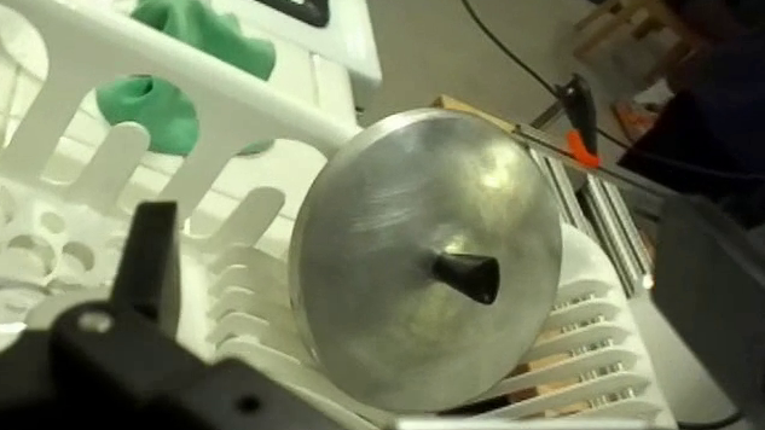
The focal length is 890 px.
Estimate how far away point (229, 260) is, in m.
0.477
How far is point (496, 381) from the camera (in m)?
0.449
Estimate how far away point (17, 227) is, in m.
0.433
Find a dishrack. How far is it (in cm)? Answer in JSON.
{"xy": [68, 33], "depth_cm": 39.9}
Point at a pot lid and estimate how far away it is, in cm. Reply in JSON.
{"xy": [390, 242], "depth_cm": 45.4}
